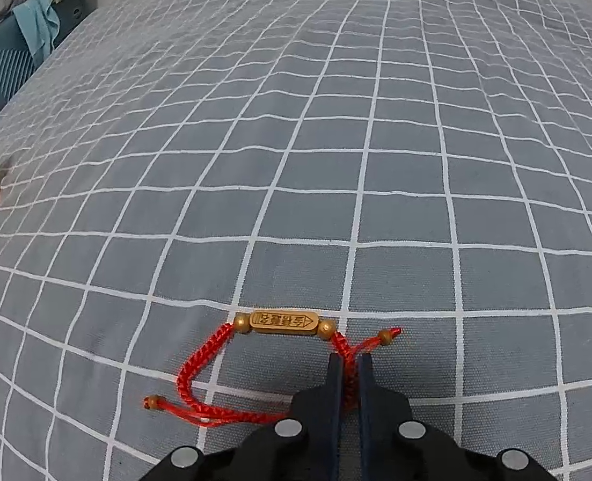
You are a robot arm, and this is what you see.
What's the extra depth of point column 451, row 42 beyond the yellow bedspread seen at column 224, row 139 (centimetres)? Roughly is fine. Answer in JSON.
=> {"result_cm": null}
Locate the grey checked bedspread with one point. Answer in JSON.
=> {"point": [399, 175]}
